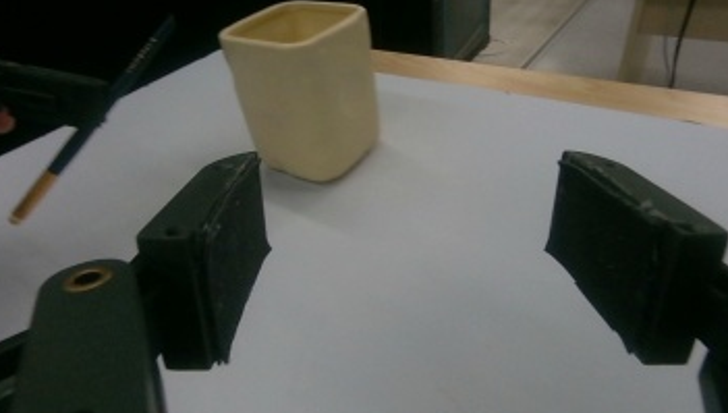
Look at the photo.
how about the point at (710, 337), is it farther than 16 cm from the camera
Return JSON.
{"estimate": false}
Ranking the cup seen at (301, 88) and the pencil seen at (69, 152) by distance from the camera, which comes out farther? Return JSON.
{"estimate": "cup"}
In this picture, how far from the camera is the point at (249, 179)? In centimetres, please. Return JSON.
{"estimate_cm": 9.4}
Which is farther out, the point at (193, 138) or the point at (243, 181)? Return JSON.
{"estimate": "point at (193, 138)"}
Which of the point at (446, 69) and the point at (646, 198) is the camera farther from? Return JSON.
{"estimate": "point at (446, 69)"}
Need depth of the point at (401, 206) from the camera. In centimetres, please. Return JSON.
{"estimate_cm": 31.7}
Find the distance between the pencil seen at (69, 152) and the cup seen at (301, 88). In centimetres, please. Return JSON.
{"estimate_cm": 13.5}
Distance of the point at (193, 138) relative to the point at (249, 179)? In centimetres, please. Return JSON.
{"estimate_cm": 37.0}
